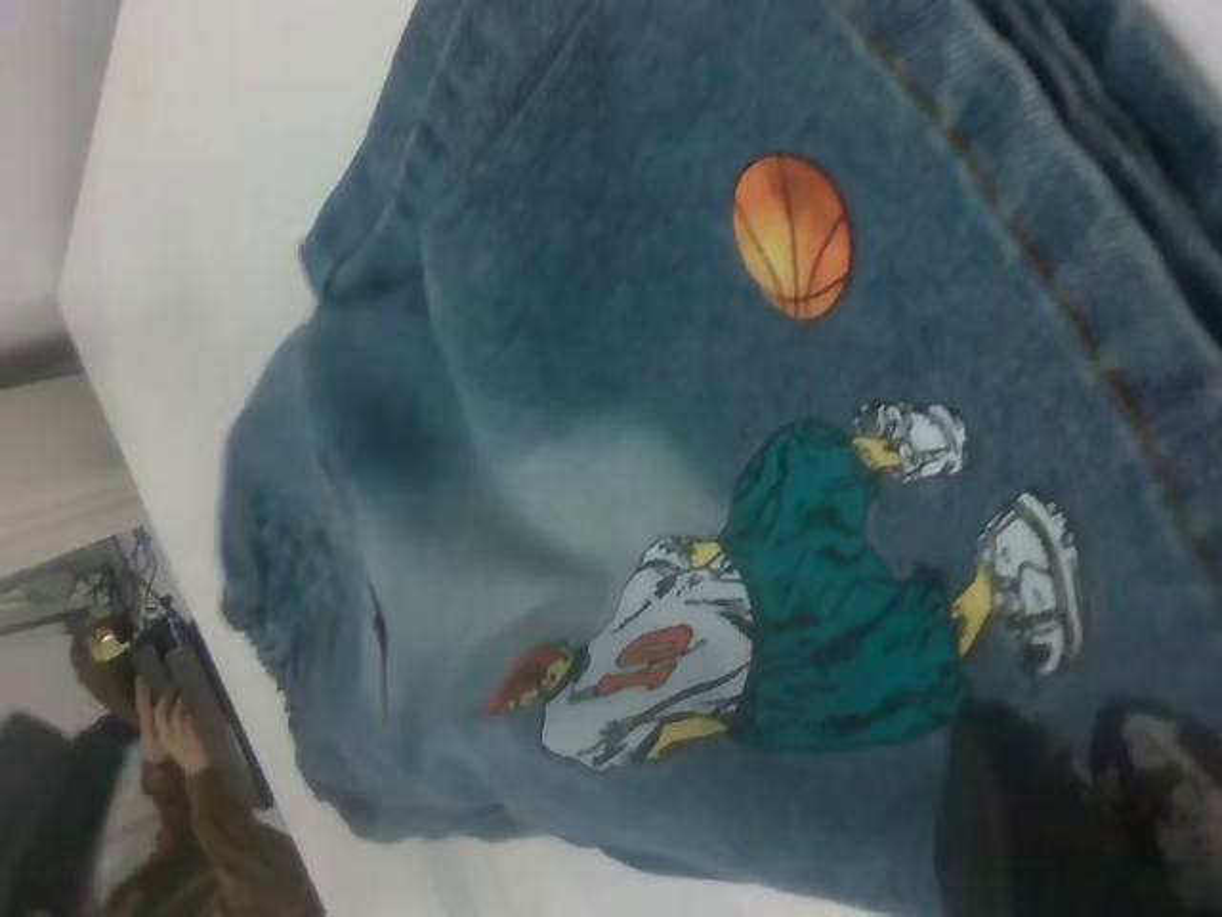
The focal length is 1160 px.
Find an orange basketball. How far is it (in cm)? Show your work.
Location: (793, 234)
Edge pixels: (779, 155), (806, 319)
Span in the image = √((806 - 779)² + (319 - 155)²) = 166 px
Actual span ≈ 2.6 cm
Depth = focal length · actual span / span in the image = 1160 · 2.6 / 166 = 18.2 cm
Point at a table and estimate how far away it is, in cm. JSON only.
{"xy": [182, 230], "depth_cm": 48.6}
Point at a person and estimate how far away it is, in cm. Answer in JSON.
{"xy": [182, 822], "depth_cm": 170.4}
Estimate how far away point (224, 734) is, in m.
1.459
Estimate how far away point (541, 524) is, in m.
0.273
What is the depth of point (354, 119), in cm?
30.7
